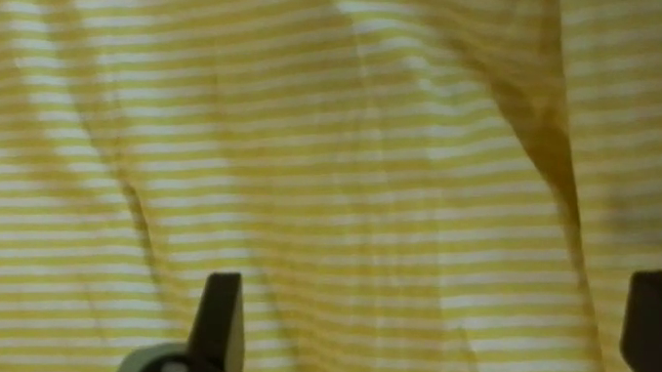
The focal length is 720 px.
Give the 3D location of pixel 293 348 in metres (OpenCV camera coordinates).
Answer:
(-0.016, 0.070, 0.306)

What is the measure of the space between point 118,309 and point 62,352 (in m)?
0.032

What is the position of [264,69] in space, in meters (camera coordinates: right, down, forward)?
(-0.027, -0.046, 0.283)

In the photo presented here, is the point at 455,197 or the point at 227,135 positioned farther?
the point at 227,135

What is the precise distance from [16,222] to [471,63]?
0.695 ft

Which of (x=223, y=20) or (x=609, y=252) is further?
(x=223, y=20)

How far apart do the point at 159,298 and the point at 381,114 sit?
0.131 m

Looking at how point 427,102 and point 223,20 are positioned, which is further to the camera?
point 223,20

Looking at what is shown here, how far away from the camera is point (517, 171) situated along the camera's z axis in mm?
251

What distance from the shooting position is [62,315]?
12.30 inches

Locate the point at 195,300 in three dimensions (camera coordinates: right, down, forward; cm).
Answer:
(-5.9, 5.0, 30.7)

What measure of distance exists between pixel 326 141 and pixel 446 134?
1.87 inches

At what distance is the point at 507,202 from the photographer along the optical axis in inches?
9.90

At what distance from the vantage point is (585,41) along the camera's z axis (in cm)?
22.6

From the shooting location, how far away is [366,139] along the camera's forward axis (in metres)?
0.265

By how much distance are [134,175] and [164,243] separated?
3.3 cm

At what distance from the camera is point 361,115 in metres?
0.265

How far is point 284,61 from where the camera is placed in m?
0.276

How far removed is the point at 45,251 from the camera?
1.042ft

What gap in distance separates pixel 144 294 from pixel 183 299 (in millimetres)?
18

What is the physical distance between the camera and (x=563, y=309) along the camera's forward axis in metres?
0.251
